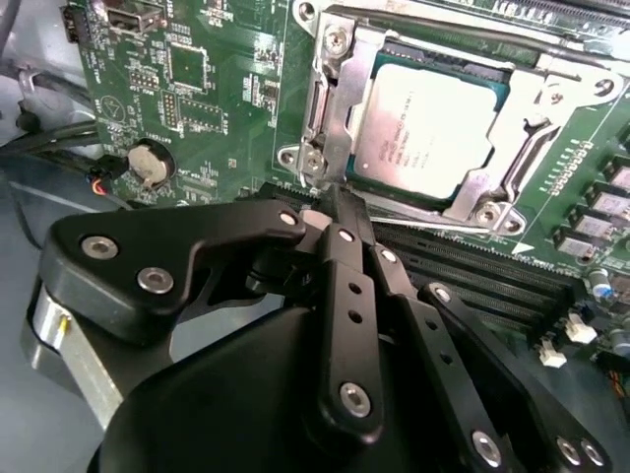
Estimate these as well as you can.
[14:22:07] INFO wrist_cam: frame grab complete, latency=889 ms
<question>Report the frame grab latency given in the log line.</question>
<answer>889 ms</answer>
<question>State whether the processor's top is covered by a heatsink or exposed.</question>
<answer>Exposed, no heatsink</answer>
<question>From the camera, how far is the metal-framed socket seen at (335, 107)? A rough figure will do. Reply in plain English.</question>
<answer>Measured from the camera, the metal-framed socket seen at (335, 107) is 14 centimeters away.</answer>
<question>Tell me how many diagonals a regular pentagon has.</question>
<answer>A regular pentagon has five diagonals.</answer>
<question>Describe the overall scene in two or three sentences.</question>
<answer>A black, multi-fingered robotic gripper is held over a green circuit board. A processor with a silvery lid sits in a metal frame near the top, with long dark slots below it and a round coin-cell battery to the left. Some cables run along the left edge over a grey surface.</answer>
